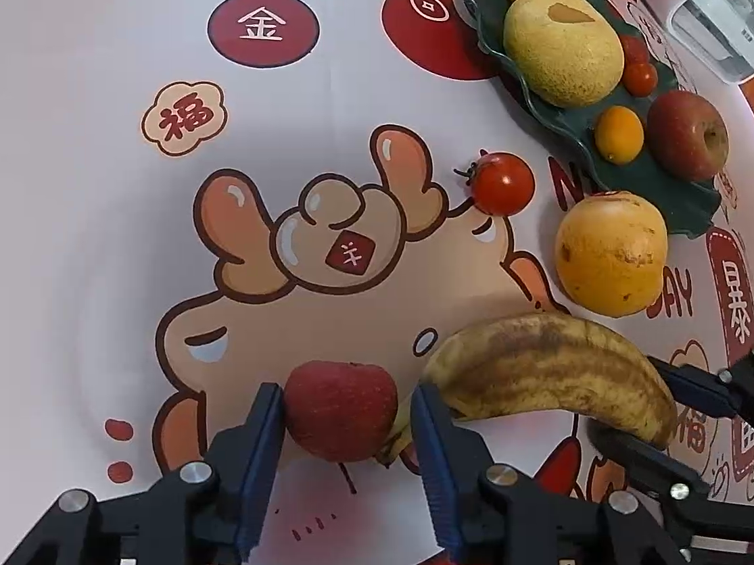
(1) If something is placed just right of the small red fruit at column 340, row 410 in the picture, is it on the side of the small red fruit at column 340, row 410 that faces the tomato at column 503, row 183? Format: JSON
Solution: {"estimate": "yes"}
(2) If the camera panned right, would the tomato at column 503, row 183's distance from the centre of the view grow? Format: JSON
Solution: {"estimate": "no"}
(3) Suppose the small red fruit at column 340, row 410 stays put and the melon at column 563, row 46 gets nudged toward it. Seen from the camera, does the melon at column 563, row 46 slide left or right? Format: JSON
Solution: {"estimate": "left"}
(4) Would panning the wrist camera slightly left bring the melon at column 563, row 46 nearer the image centre? Format: JSON
Solution: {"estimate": "no"}
(5) In a camera frame with z pointing forward, is the z-offset from the tomato at column 503, row 183 to the small red fruit at column 340, row 410 negative or positive? Format: JSON
Solution: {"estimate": "negative"}
